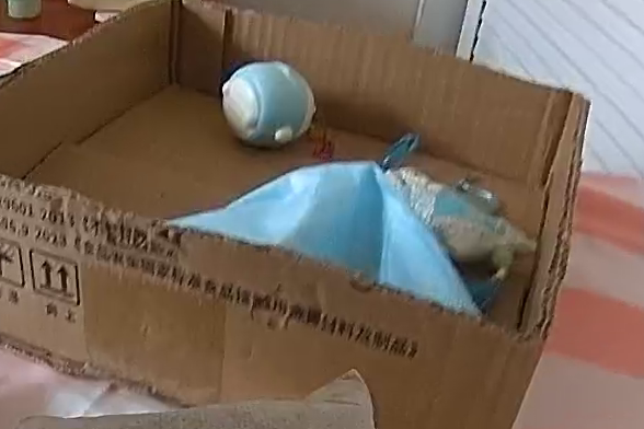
Prompt: If this photo were printed on thin paper and viewed from the back against a light, which side would the cardboard box located at (31, 192) be on, right or left?
(A) left
(B) right
Response: (B) right

Prompt: If the camera were level and pointing due south, would the cardboard box located at (31, 192) be toward the east or west?
(A) west
(B) east
Response: (B) east

